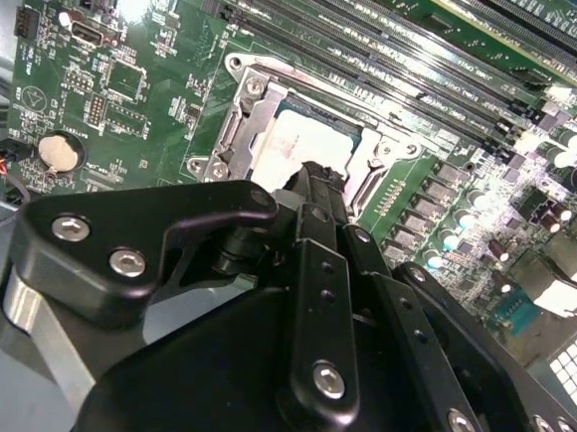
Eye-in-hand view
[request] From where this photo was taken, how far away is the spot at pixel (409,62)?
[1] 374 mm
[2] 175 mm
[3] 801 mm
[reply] 2
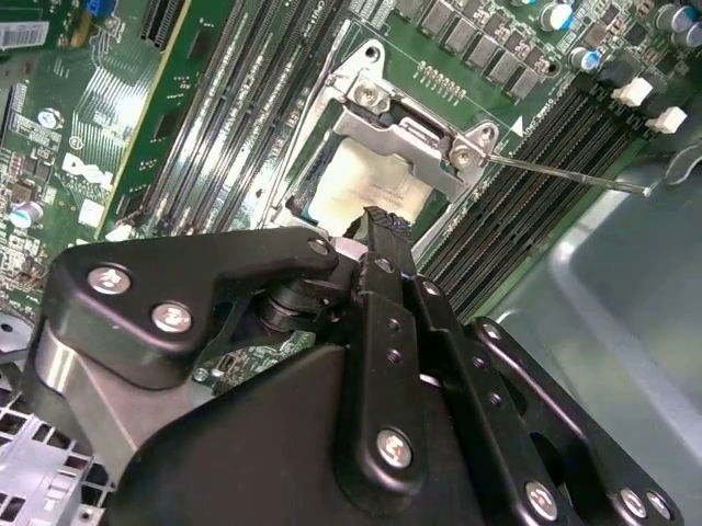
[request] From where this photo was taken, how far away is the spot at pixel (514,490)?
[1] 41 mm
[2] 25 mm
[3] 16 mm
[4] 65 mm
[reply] 4
